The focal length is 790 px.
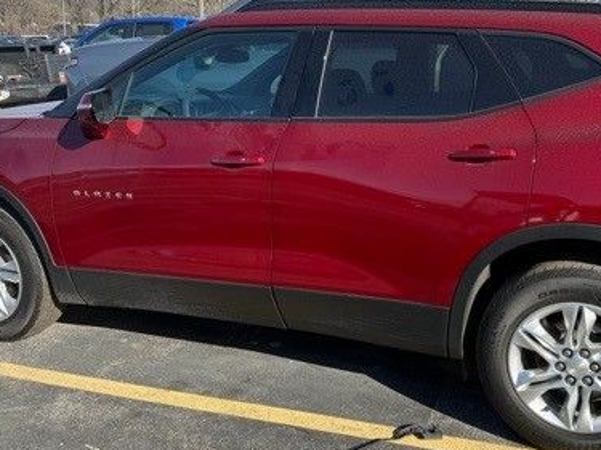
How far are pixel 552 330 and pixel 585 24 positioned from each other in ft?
3.92

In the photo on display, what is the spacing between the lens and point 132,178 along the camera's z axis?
3.71 meters

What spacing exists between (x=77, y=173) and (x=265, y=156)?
104 centimetres

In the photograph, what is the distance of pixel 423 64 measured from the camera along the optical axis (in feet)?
10.5

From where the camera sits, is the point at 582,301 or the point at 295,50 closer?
the point at 582,301

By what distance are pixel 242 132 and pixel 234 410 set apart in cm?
122

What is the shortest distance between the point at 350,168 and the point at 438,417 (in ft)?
3.79

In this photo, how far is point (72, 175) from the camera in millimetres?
3893

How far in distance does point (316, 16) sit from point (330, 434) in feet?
5.89

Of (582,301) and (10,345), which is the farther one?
(10,345)

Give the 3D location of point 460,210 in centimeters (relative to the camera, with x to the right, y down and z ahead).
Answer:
(61, -5, 298)

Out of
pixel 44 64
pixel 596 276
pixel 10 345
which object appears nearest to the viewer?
pixel 596 276

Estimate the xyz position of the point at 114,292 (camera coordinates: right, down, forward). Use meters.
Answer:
(-0.90, 0.33, 4.00)

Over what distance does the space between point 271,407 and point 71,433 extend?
835 mm

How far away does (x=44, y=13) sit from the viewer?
7245 centimetres

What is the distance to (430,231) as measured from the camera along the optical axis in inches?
121

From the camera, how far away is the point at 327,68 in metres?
3.40

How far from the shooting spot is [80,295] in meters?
4.12

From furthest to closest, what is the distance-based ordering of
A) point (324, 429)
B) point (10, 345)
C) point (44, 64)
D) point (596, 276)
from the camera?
point (44, 64)
point (10, 345)
point (324, 429)
point (596, 276)

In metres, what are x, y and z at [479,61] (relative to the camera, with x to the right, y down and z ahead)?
(0.71, -0.65, 3.08)

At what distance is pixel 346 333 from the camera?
11.3 feet

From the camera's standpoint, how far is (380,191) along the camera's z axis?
3.13m
